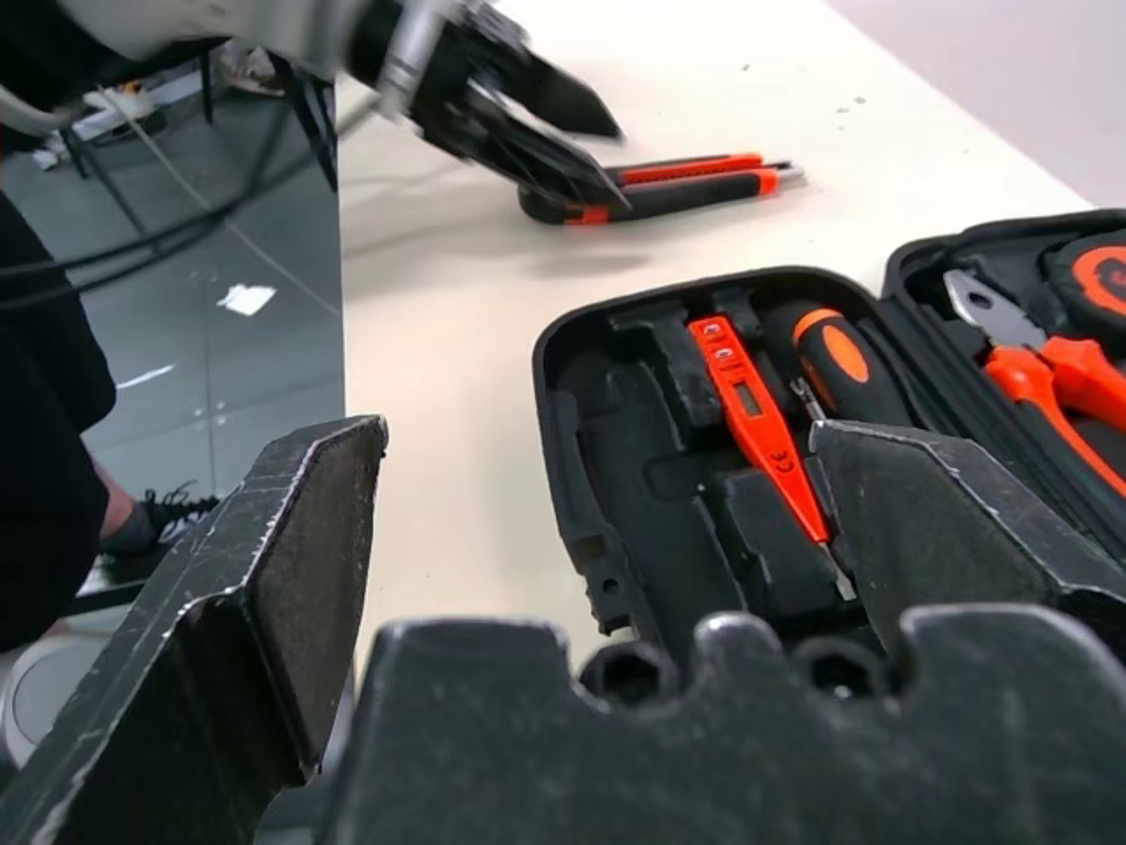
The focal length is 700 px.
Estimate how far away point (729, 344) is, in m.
0.272
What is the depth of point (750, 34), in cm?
53.1
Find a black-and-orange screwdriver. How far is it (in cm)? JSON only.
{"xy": [841, 351], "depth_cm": 25.9}
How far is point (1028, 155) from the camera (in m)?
0.386
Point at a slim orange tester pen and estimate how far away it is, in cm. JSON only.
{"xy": [753, 414], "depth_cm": 24.9}
